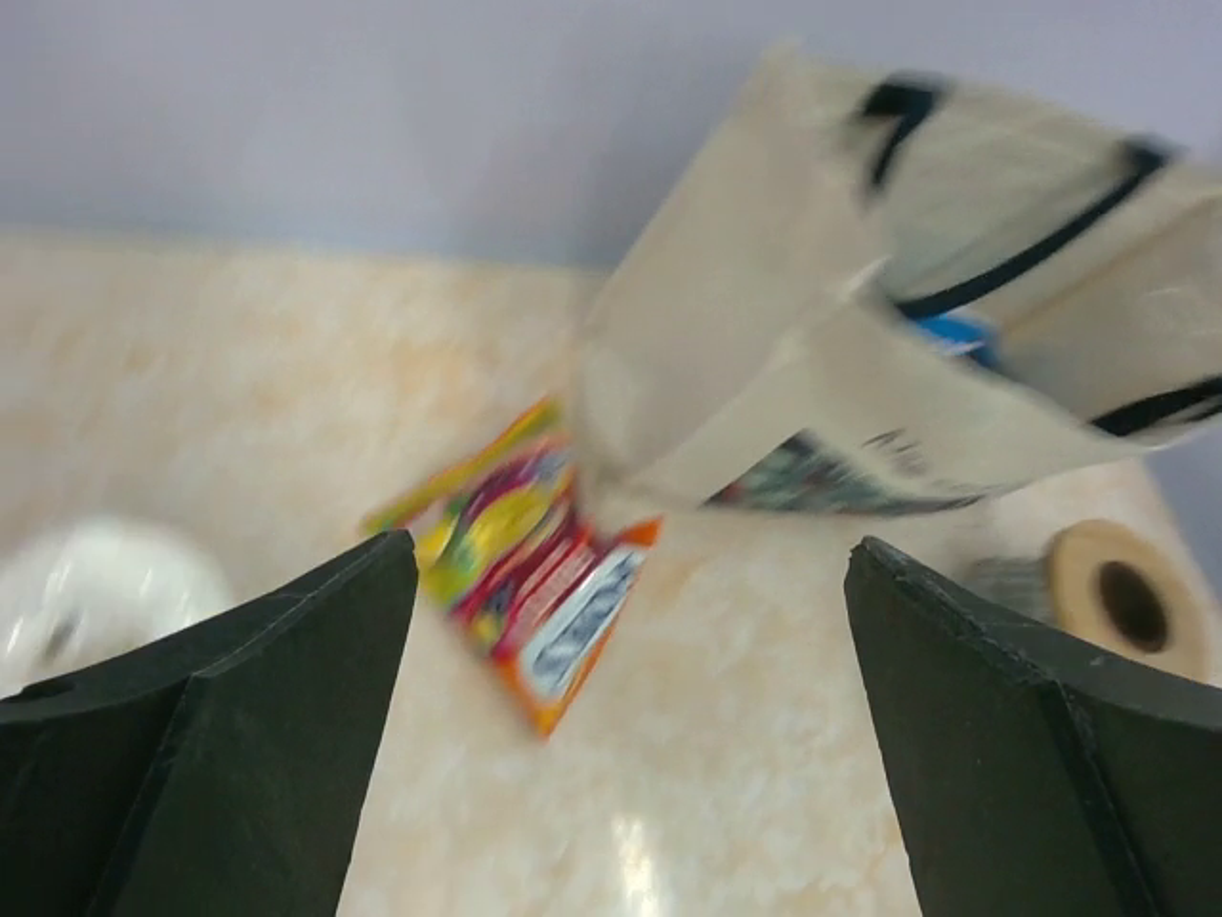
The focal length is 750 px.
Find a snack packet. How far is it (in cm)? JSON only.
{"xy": [516, 564], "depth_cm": 39.4}
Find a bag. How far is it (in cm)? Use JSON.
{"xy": [760, 373], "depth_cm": 34.1}
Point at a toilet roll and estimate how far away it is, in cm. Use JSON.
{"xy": [96, 591], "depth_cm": 27.2}
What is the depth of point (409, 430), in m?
0.469
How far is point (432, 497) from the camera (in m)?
0.426
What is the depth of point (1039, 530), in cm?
62.9
